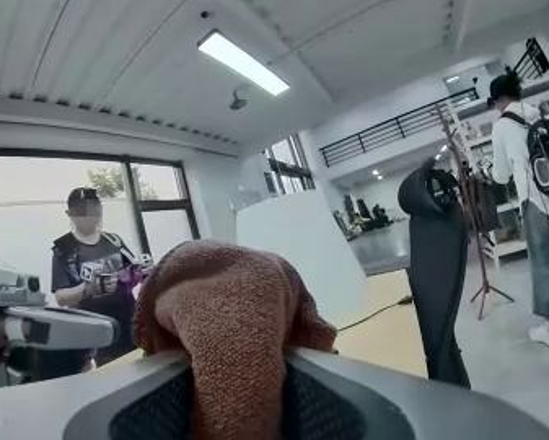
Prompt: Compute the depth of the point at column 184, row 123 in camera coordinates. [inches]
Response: I'd estimate 123.7 in.

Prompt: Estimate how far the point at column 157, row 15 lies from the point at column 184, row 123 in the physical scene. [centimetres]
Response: Best guess: 175.8 cm.

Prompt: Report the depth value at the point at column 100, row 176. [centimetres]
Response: It's roughly 245.9 cm from the lens.

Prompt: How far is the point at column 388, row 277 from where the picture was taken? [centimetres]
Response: 103.9 cm, roughly.

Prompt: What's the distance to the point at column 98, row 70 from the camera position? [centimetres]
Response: Depth: 168.2 cm.

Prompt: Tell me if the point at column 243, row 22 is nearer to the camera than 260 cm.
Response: Yes

